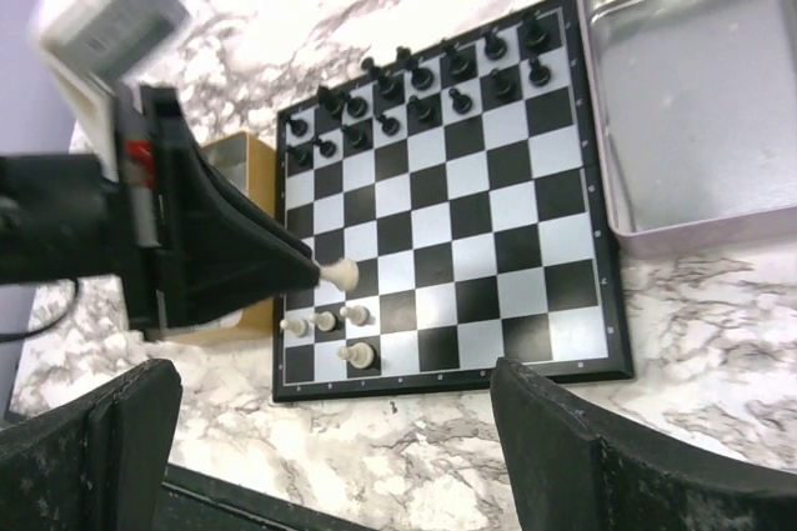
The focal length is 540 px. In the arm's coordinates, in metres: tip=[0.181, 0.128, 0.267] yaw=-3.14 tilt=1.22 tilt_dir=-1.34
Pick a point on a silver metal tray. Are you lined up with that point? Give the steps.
Silver metal tray: pixel (732, 155)
Spot straight below the gripper: (553, 422)
Error right in the picture ≈ 0.123 m
Error up in the picture ≈ 0.152 m
Picture right, in the arm's axes = (cos(yaw), sin(yaw)) = (cos(-3.14), sin(-3.14)) = (-1.000, -0.002)
Picture up, in the arm's axes = (-sin(yaw), cos(yaw)) = (0.002, -1.000)
Move = error right × picture right + error up × picture up = 0.123 × (-1.000, -0.002) + 0.152 × (0.002, -1.000) = (-0.123, -0.152) m
New position = tip + move = (0.181, 0.128) + (-0.123, -0.152) = (0.058, -0.024) m
Distance to move = √((-0.123)² + (-0.152)²) = 0.196 m
Lined up (within 0.02 m)? 0.196 ≥ 0.02, so no
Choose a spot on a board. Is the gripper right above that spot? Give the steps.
Board: pixel (460, 206)
Spot straight below the gripper: (553, 422)
Error right in the picture ≈ -0.046 m
Error up in the picture ≈ 0.156 m
Picture right, in the arm's axes = (cos(yaw), sin(yaw)) = (cos(-3.14), sin(-3.14)) = (-1.000, -0.002)
Picture up, in the arm's axes = (-sin(yaw), cos(yaw)) = (0.002, -1.000)
Move = error right × picture right + error up × picture up = -0.046 × (-1.000, -0.002) + 0.156 × (0.002, -1.000) = (0.046, -0.156) m
New position = tip + move = (0.181, 0.128) + (0.046, -0.156) = (0.227, -0.028) m
Distance to move = √(0.046² + (-0.156)²) = 0.163 m
Lined up (within 0.02 m)? 0.163 ≥ 0.02, so no
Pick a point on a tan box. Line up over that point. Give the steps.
Tan box: pixel (240, 155)
Spot straight below the gripper: (553, 422)
Error right in the picture ≈ -0.267 m
Error up in the picture ≈ 0.268 m
Picture right, in the arm's axes = (cos(yaw), sin(yaw)) = (cos(-3.14), sin(-3.14)) = (-1.000, -0.002)
Picture up, in the arm's axes = (-sin(yaw), cos(yaw)) = (0.002, -1.000)
Move = error right × picture right + error up × picture up = -0.267 × (-1.000, -0.002) + 0.268 × (0.002, -1.000) = (0.268, -0.267) m
New position = tip + move = (0.181, 0.128) + (0.268, -0.267) = (0.449, -0.139) m
Distance to move = √(0.268² + (-0.267)²) = 0.378 m
Lined up to begin with (within 0.02 m)? 0.378 ≥ 0.02, so no
